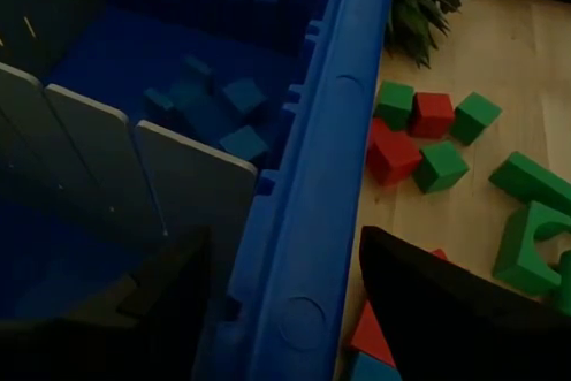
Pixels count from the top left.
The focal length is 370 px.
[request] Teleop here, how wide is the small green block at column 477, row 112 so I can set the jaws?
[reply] It measures about 0.029 m.
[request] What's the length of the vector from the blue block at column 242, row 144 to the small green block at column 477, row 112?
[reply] Roughly 0.215 m.
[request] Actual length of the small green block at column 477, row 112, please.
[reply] It measures roughly 0.042 m.
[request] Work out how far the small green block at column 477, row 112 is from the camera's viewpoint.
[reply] Depth: 0.326 m.
